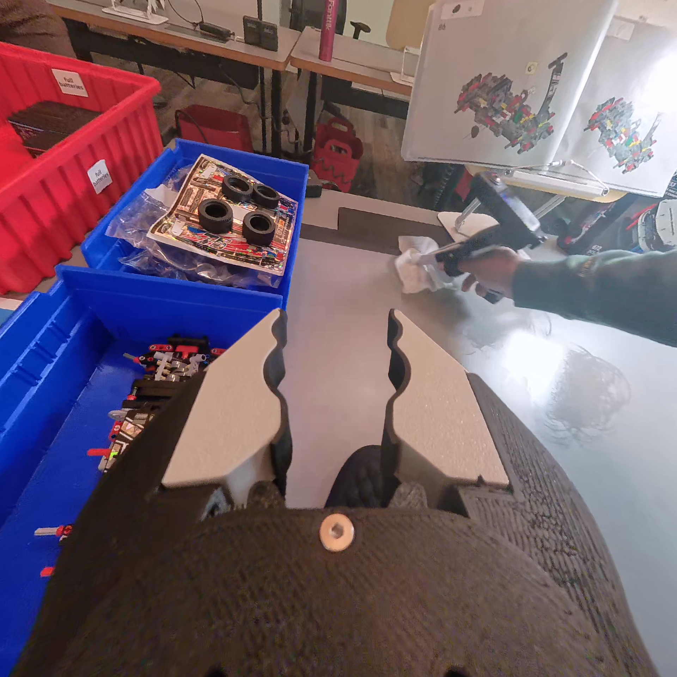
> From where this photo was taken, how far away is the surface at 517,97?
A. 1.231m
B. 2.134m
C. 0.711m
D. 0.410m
D
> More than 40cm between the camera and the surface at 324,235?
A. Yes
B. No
A
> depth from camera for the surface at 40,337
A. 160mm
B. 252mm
B
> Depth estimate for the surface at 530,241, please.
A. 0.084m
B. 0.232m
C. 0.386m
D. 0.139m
C
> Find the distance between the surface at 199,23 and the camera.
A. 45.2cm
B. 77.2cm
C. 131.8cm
C
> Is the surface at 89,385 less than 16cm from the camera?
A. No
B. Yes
A
